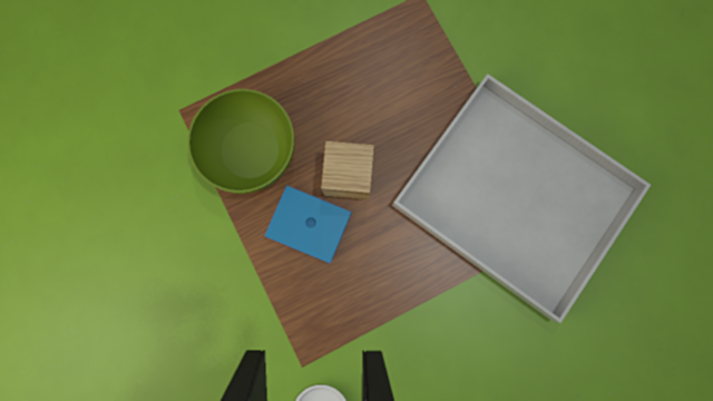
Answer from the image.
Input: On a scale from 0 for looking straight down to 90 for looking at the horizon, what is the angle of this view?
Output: Roughly 8 degrees.
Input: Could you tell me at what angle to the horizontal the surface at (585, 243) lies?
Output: Roughly 0 degrees.
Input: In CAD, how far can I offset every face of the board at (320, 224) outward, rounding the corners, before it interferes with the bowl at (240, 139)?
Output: Roughly 14 millimeters.
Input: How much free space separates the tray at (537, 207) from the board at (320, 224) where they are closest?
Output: Roughly 45 millimeters.
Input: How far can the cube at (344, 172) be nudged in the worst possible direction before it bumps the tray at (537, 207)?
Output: Roughly 27 millimeters.
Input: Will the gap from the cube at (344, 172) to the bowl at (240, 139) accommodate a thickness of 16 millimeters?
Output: Yes.
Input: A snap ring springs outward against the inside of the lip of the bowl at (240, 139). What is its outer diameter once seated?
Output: Roughly 104 millimeters.
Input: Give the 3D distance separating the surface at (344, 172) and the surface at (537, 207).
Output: Roughly 216 millimeters.
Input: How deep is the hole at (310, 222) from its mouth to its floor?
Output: Roughly 7 millimeters.
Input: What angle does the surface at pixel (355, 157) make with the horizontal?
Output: Roughly 0 degrees.
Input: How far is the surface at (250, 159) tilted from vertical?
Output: Roughly 90 degrees.
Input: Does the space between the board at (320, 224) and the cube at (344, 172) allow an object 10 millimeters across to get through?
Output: No.
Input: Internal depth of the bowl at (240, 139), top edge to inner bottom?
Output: Roughly 42 millimeters.
